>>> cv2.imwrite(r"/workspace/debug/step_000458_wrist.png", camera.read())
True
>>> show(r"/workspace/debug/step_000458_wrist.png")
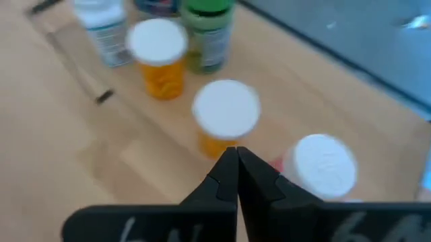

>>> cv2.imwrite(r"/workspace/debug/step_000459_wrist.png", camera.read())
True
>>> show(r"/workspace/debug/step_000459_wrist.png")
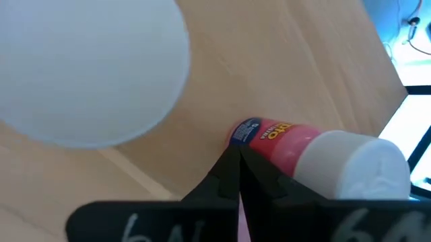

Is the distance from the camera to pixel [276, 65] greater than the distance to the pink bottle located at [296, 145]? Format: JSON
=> {"estimate": true}
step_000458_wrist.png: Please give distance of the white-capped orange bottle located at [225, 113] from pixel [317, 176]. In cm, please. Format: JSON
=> {"estimate_cm": 6.8}
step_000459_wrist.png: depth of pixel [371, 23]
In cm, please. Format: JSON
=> {"estimate_cm": 17.1}
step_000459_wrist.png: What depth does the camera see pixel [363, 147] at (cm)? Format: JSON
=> {"estimate_cm": 8.3}
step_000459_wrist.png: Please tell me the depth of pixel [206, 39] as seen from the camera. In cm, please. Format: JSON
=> {"estimate_cm": 12.5}
